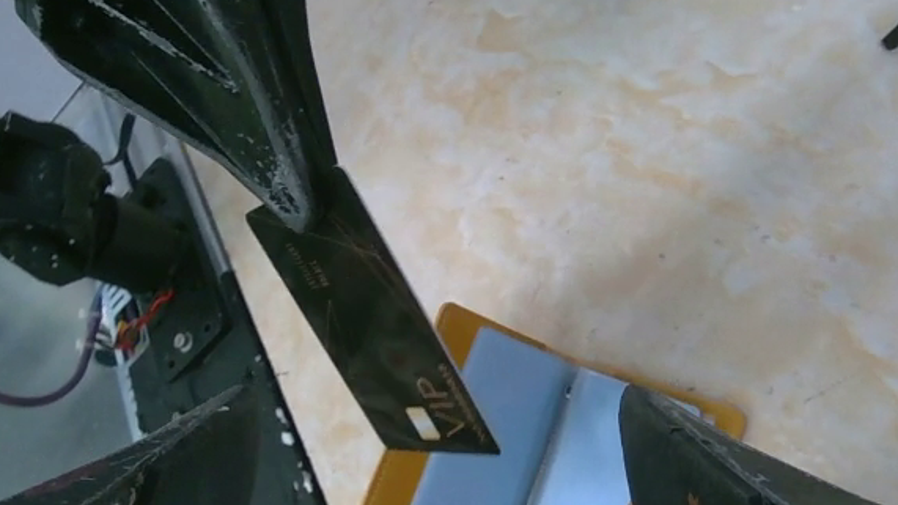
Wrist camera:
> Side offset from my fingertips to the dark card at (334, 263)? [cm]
2.8 cm to the left.
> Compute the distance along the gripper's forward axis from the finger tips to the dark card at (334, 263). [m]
Roughly 0.044 m.
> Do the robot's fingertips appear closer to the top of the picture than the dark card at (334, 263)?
No.
